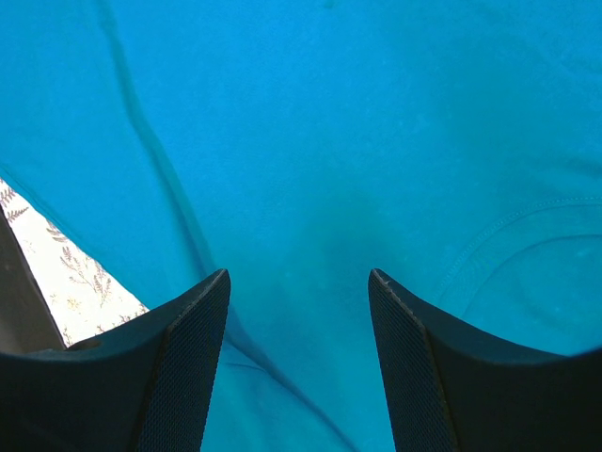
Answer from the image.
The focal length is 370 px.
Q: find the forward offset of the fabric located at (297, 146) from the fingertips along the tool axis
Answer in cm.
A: 11.7
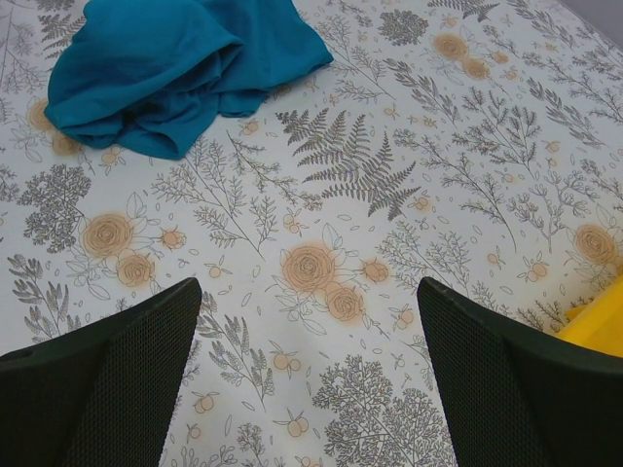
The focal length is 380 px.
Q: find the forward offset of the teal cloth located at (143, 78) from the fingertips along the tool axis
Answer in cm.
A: 21.9
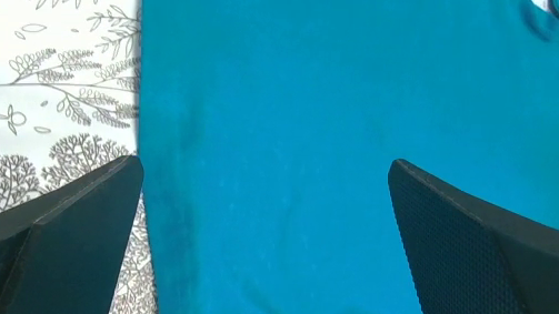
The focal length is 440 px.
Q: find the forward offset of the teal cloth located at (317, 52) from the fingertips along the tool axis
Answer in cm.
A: 11.6
